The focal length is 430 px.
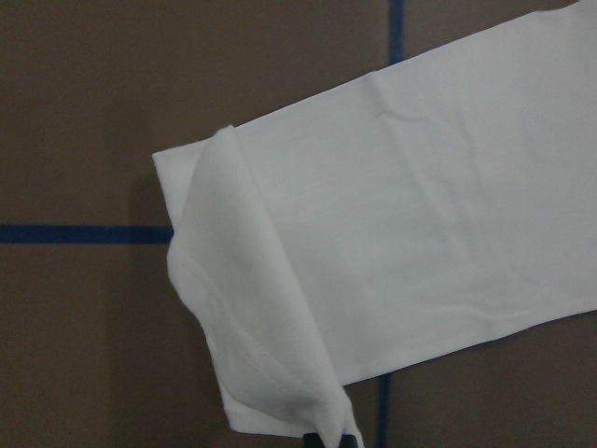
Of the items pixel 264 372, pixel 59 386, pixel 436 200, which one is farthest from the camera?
pixel 436 200

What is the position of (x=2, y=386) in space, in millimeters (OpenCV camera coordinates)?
(-157, 85, 228)

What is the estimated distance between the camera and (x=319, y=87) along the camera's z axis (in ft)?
0.92

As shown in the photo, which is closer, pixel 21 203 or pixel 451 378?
pixel 21 203

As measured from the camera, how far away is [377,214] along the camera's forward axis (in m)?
0.28

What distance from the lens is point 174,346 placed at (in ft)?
0.81

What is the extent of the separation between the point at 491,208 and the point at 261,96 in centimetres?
17.2

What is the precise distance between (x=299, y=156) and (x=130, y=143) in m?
0.10

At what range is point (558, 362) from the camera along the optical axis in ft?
0.99

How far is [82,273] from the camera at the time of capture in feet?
0.79

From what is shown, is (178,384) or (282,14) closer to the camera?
(178,384)

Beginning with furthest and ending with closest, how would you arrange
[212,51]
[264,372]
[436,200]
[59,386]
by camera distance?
1. [436,200]
2. [212,51]
3. [59,386]
4. [264,372]

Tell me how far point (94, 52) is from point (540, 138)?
302mm

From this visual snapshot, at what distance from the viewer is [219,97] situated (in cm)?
26.6

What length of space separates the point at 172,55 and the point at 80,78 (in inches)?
2.12

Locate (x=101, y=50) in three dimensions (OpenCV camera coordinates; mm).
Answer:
(-116, -103, 254)

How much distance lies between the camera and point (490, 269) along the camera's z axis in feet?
0.96

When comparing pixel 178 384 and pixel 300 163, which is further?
pixel 300 163

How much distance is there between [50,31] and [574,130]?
0.35 metres

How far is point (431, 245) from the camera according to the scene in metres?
0.28

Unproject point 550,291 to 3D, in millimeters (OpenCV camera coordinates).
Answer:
(175, 45, 302)

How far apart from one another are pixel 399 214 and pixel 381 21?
0.431ft

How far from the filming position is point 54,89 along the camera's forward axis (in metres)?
0.25
